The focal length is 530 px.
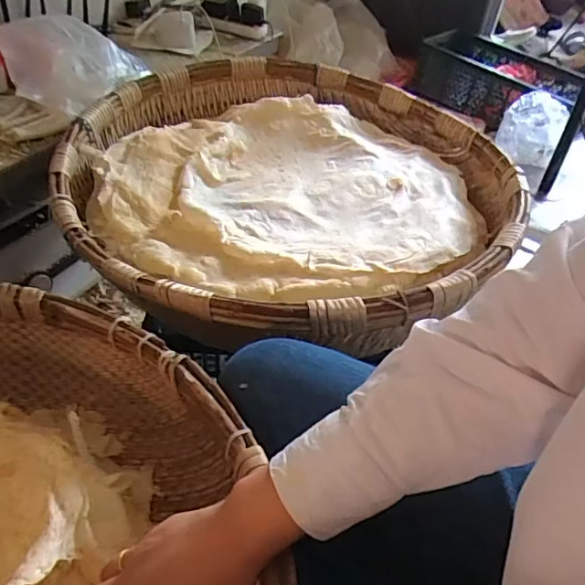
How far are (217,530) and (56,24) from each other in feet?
2.607

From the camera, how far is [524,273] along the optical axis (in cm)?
33.1

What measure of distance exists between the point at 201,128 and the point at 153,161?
0.452 feet

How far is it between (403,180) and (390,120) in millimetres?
251

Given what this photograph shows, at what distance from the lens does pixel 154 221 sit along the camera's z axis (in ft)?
2.343

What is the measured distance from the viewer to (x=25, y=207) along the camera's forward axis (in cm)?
94.5

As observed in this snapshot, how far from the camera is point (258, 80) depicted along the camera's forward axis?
105.8cm

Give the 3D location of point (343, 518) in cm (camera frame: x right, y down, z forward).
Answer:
(3.3, 14.9, 34.8)

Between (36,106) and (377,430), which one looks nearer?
(377,430)

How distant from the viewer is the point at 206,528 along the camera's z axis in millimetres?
357

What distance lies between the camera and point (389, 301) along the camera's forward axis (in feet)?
1.890

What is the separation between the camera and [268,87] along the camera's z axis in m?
1.086

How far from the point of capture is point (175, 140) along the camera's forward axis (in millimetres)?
833

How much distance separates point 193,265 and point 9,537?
331mm

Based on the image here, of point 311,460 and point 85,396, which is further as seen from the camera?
point 85,396

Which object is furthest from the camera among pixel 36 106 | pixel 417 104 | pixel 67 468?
pixel 417 104

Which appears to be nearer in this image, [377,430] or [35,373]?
[377,430]

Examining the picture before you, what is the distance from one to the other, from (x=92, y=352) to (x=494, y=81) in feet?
6.426

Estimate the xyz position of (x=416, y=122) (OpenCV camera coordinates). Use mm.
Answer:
(247, -338, 1055)

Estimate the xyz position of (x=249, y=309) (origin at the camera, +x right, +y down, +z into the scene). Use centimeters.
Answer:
(-4.7, 1.8, 56.7)

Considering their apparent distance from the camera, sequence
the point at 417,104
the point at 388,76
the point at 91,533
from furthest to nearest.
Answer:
the point at 388,76 → the point at 417,104 → the point at 91,533

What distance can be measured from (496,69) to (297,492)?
2.141 metres

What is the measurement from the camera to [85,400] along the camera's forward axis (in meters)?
0.605
